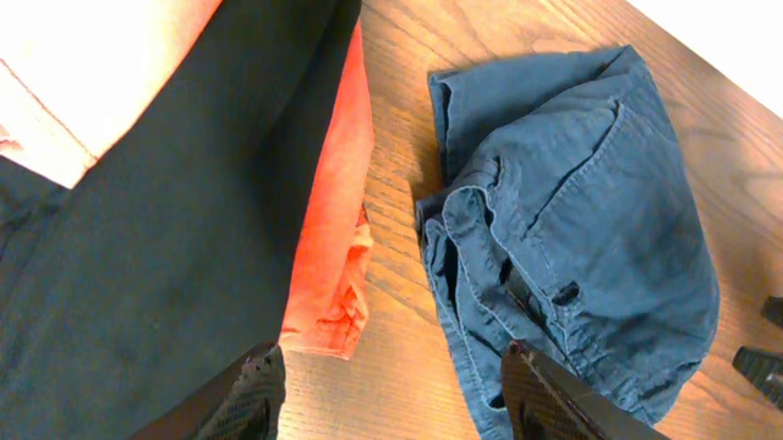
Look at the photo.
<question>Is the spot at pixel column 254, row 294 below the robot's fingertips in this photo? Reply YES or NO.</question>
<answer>NO</answer>
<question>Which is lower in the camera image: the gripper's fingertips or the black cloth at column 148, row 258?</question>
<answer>the gripper's fingertips</answer>
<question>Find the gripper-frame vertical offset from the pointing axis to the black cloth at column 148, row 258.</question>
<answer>1.4 inches down</answer>
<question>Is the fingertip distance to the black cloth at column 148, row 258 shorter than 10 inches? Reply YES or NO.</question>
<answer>YES</answer>
